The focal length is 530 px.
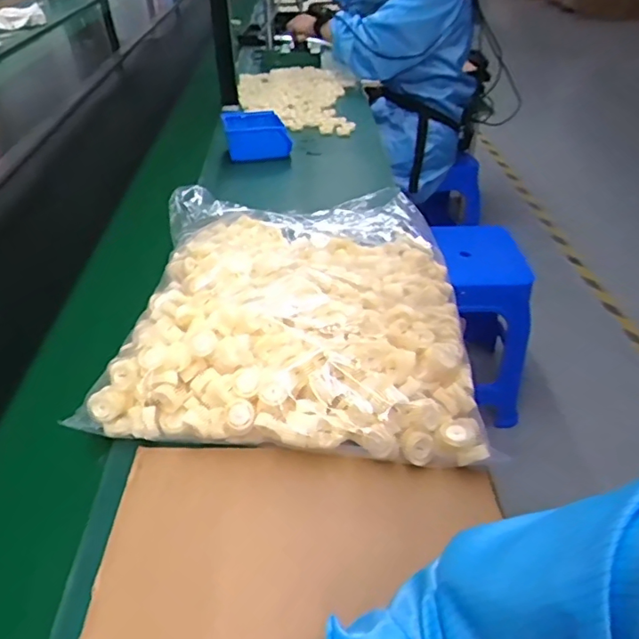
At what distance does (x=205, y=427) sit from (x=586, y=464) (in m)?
1.555

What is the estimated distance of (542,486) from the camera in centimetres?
173.8

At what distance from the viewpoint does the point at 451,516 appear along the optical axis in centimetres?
51.0

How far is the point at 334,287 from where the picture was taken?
650 mm

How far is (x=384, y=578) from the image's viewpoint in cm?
49.1

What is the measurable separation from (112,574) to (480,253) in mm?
1218

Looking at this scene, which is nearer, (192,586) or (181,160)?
(192,586)

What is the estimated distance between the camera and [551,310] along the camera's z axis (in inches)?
52.94

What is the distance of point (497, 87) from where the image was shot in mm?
1559

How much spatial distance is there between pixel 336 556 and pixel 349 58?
1363 mm

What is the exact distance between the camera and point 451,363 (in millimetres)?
571

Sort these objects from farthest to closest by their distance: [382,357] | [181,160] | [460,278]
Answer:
[460,278]
[181,160]
[382,357]

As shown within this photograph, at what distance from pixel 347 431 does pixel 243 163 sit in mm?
820

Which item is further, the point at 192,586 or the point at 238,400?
the point at 238,400

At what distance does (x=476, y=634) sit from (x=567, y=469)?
5.126ft

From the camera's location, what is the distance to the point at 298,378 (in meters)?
0.556

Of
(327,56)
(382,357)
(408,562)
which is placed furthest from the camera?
(327,56)

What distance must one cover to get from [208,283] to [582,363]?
1.208m

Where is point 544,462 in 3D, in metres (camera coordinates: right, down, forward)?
(0.717, 0.456, 1.703)

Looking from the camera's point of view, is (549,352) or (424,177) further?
(424,177)

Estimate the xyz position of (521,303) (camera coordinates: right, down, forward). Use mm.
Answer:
(515, -40, 1365)

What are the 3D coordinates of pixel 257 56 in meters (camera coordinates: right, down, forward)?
(-0.193, -0.822, 1.670)

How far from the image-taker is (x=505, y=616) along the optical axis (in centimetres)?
29.8
